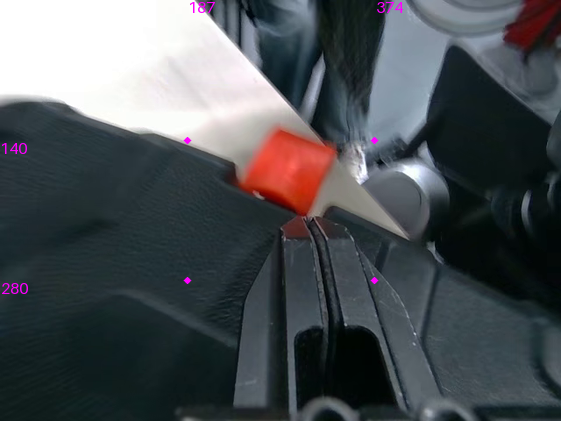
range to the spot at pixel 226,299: 0.097 m
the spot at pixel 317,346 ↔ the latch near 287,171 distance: 0.073 m
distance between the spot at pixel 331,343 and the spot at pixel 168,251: 0.061 m
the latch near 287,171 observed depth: 0.122 m
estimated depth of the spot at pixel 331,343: 0.061 m
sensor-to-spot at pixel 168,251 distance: 0.103 m
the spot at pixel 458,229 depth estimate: 0.339 m
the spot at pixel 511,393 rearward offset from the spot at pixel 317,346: 0.029 m
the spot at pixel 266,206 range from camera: 0.114 m
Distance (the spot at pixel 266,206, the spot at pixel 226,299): 0.033 m
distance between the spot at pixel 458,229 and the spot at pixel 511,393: 0.277 m
